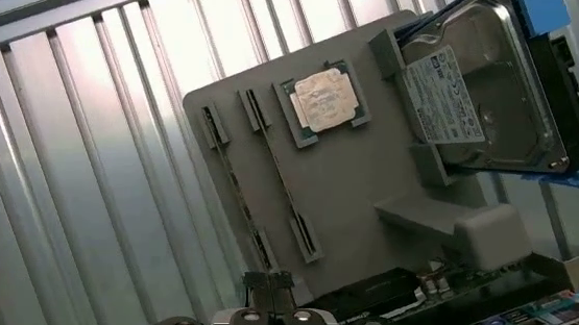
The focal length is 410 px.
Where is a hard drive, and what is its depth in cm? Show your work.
Pixel: (477, 101)
Endpoints: (450, 7), (520, 171)
Apparent span = sqrt((520 - 450)**2 + (171 - 7)**2) = 178 px
Physical span ~ 10.2 cm
Distance = focal length * physical span / apparent span = 410 * 10.2 / 178 = 23.5 cm
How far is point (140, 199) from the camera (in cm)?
33.8
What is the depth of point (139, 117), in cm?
33.8
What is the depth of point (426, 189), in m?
0.339
